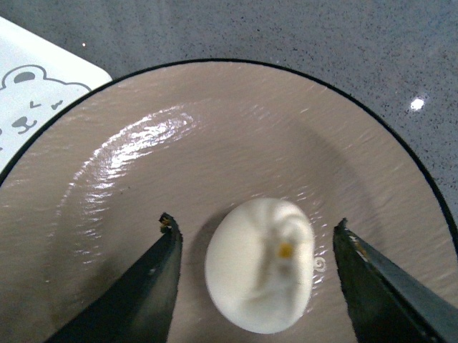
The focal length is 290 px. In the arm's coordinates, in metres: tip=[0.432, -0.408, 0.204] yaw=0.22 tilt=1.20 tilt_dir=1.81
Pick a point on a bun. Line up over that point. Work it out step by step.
Bun: at (258, 264)
Going straight down, the gripper lands at: (251, 256)
Offset right in the picture ≈ 0.003 m
Offset up in the picture ≈ -0.004 m
Picture right, in the arm's axes = (cos(yaw), sin(yaw)) = (cos(0.22), sin(0.22)) = (0.976, 0.218)
Picture up, in the arm's axes = (-sin(yaw), cos(yaw)) = (-0.218, 0.976)
Move = offset right · picture right + offset up · picture up = 0.003 · (0.976, 0.218) + (-0.004) · (-0.218, 0.976) = (0.004, -0.003) m
New position = tip + move = (0.432, -0.408) + (0.004, -0.003) = (0.436, -0.411) m
Length of the move = √(0.004² + (-0.003)²) = 0.005 m
Lined up before moving (within 0.02 m)? 0.005 < 0.02, so yes
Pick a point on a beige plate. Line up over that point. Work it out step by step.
Beige plate: at (214, 128)
Going straight down, the gripper lands at: (251, 256)
Offset right in the picture ≈ -0.020 m
Offset up in the picture ≈ 0.090 m
Picture right, in the arm's axes = (cos(yaw), sin(yaw)) = (cos(0.22), sin(0.22)) = (0.976, 0.218)
Picture up, in the arm's axes = (-sin(yaw), cos(yaw)) = (-0.218, 0.976)
Move = offset right · picture right + offset up · picture up = -0.020 · (0.976, 0.218) + 0.090 · (-0.218, 0.976) = (-0.039, 0.083) m
New position = tip + move = (0.432, -0.408) + (-0.039, 0.083) = (0.393, -0.325) m
Length of the move = √((-0.039)² + 0.083²) = 0.092 m
Lined up before moving (within 0.02 m)? 0.092 ≥ 0.02, so no
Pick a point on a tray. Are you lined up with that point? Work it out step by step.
Tray: at (33, 93)
Going straight down, the gripper lands at: (251, 256)
Offset right in the picture ≈ -0.179 m
Offset up in the picture ≈ 0.160 m
Picture right, in the arm's axes = (cos(yaw), sin(yaw)) = (cos(0.22), sin(0.22)) = (0.976, 0.218)
Picture up, in the arm's axes = (-sin(yaw), cos(yaw)) = (-0.218, 0.976)
Move = offset right · picture right + offset up · picture up = -0.179 · (0.976, 0.218) + 0.160 · (-0.218, 0.976) = (-0.210, 0.117) m
New position = tip + move = (0.432, -0.408) + (-0.210, 0.117) = (0.222, -0.291) m
Length of the move = √((-0.210)² + 0.117²) = 0.240 m
Lined up (within 0.02 m)? 0.240 ≥ 0.02, so no
